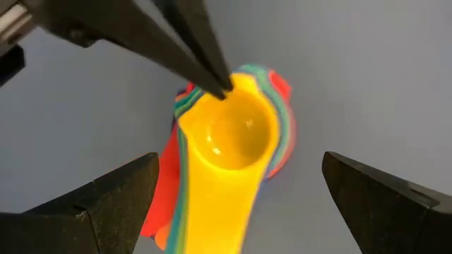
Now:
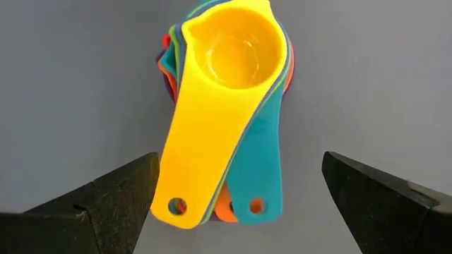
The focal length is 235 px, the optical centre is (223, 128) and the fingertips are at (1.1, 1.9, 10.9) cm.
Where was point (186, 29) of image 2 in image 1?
[183, 123]
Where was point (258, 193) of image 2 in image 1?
out of view
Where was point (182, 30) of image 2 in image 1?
[180, 124]
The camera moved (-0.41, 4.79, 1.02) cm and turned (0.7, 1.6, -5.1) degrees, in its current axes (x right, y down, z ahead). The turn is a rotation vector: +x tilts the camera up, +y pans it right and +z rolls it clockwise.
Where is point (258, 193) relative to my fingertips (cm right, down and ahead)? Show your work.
In image 1: out of view, so can't triangulate
Depth by eye ≈ 12.5 cm
Right of the camera = (x − centre x) × depth ÷ focal length = (258 − 223) × 12.5 ÷ 235 = 1.9 cm
Down from the camera = (y − centre y) × depth ÷ focal length = (193 − 128) × 12.5 ÷ 235 = 3.5 cm
Offset = (right, down, depth) − fingertips = (1.9, 3.5, 12.5) − (1.1, 1.9, 10.9) = (0.8, 1.6, 1.6) cm
If I closed now, would that point be between the fingertips? no
